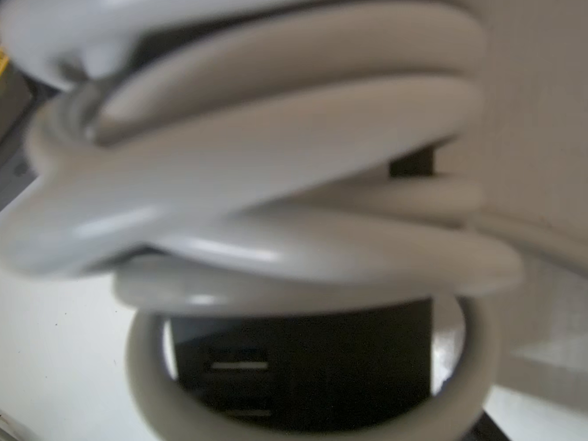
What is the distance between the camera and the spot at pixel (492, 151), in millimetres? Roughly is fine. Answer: About 73 millimeters
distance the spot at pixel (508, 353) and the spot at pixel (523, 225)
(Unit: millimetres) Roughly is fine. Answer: About 40 millimeters
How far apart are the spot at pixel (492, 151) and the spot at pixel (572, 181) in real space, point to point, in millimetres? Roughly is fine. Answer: About 20 millimeters
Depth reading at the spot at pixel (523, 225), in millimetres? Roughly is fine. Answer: About 73 millimeters
